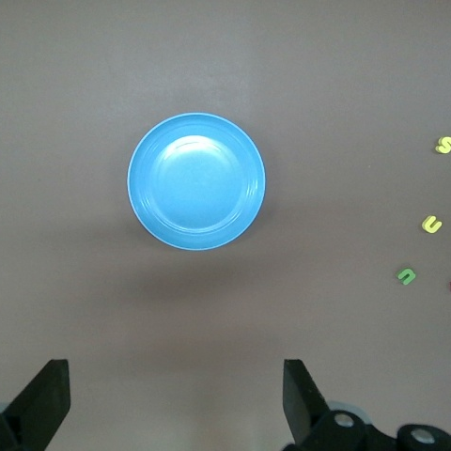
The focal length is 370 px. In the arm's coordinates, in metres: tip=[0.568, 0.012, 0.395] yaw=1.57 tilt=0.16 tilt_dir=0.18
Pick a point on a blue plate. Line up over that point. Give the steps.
Blue plate: pixel (197, 180)
Spot straight below the gripper: (185, 207)
Gap right in the image ≈ 0.020 m
Gap up in the image ≈ 0.039 m
Image right, in the arm's axes = (cos(yaw), sin(yaw)) = (cos(1.57), sin(1.57)) = (0.001, 1.000)
Image up, in the arm's axes = (-sin(yaw), cos(yaw)) = (-1.000, 0.001)
Move = gap right · image right + gap up · image up = 0.020 · (0.001, 1.000) + 0.039 · (-1.000, 0.001) = (-0.039, 0.020) m
Goal = tip + move = (0.568, 0.012) + (-0.039, 0.020) = (0.529, 0.032) m
Distance to move = √((-0.039)² + 0.020²) = 0.044 m
Lined up already (within 0.02 m)? 0.044 ≥ 0.02, so no
